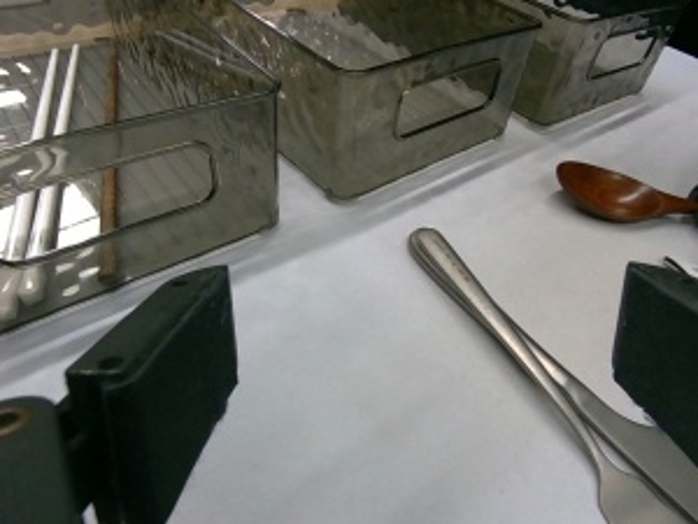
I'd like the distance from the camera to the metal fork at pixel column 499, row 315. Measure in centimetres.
22.2 centimetres.
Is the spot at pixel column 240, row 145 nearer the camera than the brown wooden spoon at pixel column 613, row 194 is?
Yes.
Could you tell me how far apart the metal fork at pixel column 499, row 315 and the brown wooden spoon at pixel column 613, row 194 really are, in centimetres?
12.3 centimetres.
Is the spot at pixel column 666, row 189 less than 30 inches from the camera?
Yes.
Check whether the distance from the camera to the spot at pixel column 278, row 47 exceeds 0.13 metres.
Yes.
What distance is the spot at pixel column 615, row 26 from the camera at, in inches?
12.7 inches.
